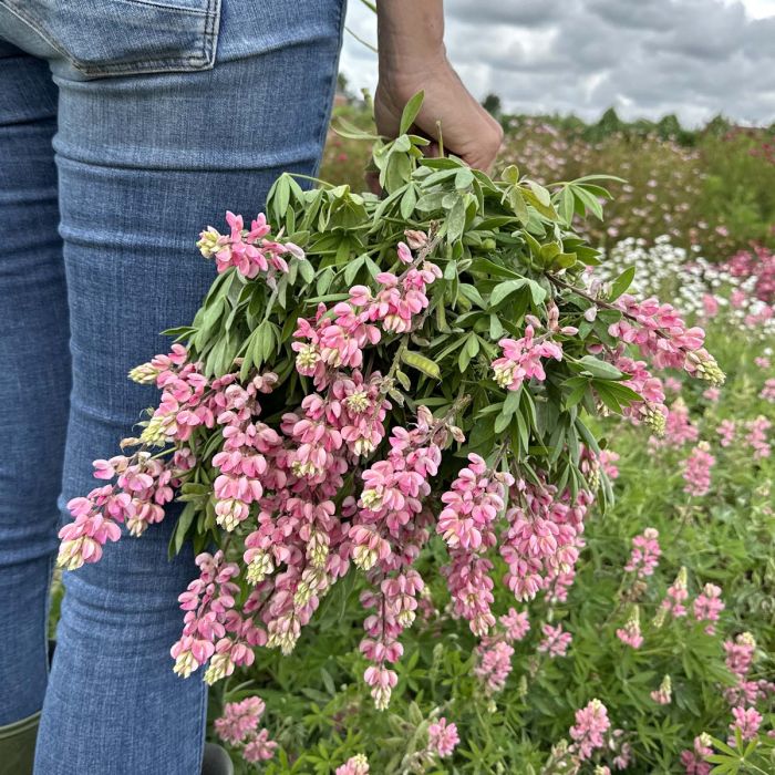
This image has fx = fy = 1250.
Check whether the bouquet of pink lupines located at [385, 405] measures more than 30 centimetres from side to side. Return JSON.
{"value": true}

What is the longest dimension of the lupine flower located at [472, 538] (cm)? Return JSON.
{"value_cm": 11.3}

Could a parallel gripper set to 7 centimetres close around the pale pink flower located at [524, 359]? Return JSON.
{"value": true}

What's the range from the camera to the lupine flower located at [472, 538] (cm)? Return JSON.
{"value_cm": 78.9}

I want to know how far the bouquet of pink lupines located at [385, 405] is from the camera. [cm] Return JSON.
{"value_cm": 80.6}

